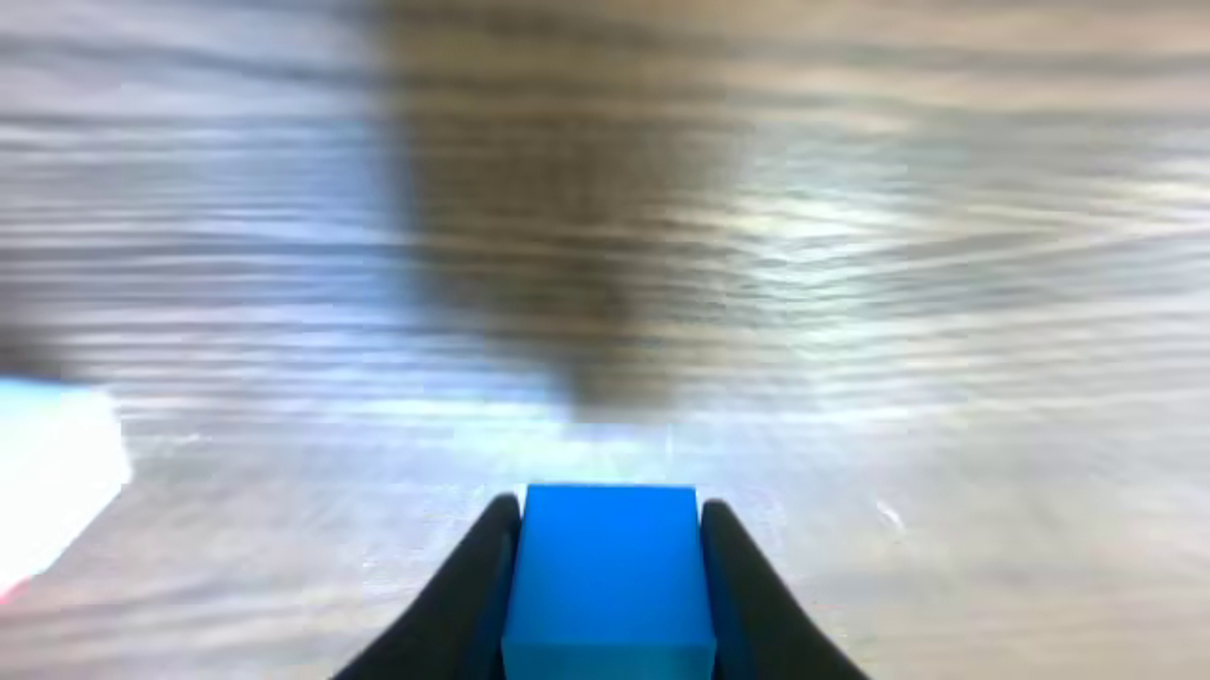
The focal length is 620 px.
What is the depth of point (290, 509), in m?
0.14
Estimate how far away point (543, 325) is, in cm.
11.7
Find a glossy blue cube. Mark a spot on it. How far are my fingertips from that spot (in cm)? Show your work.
Where the fingertips would meet: at (604, 536), depth ≈ 9.9 cm
Glossy blue cube: at (611, 601), depth ≈ 7.5 cm
Ahead = object depth − fingertip depth = 7.5 − 9.9 = -2.4 cm
Right of the fingertips ≈ 0.1 cm
Down from the fingertips ≈ 0.0 cm
Distance = √(ahead² + right² + down²) = √((-2.4)² + 0.1² + 0.0²) = 2.4 cm
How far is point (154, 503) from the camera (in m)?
0.14
